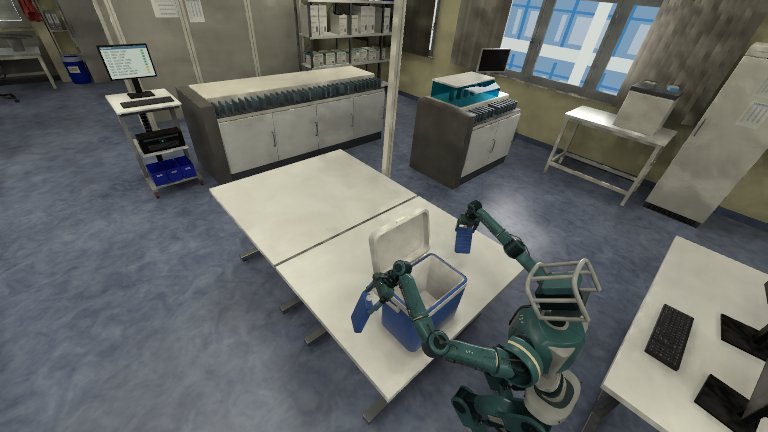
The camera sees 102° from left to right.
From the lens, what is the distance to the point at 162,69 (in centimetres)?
475.5

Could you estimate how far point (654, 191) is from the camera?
395.2cm

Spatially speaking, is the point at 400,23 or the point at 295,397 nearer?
the point at 295,397

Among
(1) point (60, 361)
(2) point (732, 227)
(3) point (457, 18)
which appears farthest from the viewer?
(3) point (457, 18)

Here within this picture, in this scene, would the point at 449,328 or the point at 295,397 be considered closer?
the point at 449,328

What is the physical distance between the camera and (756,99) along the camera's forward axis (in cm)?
308.9

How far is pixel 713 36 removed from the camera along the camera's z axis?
11.471ft

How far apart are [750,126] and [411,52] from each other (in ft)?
17.159

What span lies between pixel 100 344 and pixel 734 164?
5992 millimetres

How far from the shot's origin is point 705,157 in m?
3.502

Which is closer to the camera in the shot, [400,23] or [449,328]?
[449,328]

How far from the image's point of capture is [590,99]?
467.9 cm

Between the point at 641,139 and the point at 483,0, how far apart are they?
3.283 metres

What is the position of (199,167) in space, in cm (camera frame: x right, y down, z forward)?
(-243.9, -64.1, 417.0)

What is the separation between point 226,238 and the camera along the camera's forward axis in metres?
3.121

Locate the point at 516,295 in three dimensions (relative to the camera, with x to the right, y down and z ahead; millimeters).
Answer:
(1174, 704, 2795)

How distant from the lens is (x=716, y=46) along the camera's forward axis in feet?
11.464

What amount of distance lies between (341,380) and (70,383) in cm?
168.5

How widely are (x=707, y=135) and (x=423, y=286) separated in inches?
153.33

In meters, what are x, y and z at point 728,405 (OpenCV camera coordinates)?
(1.483, 0.816, 1.358)

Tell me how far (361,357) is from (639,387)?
4.113 feet

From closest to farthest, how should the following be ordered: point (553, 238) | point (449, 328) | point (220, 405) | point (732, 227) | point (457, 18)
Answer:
point (449, 328) < point (220, 405) < point (553, 238) < point (732, 227) < point (457, 18)

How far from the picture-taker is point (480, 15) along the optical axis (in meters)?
5.244
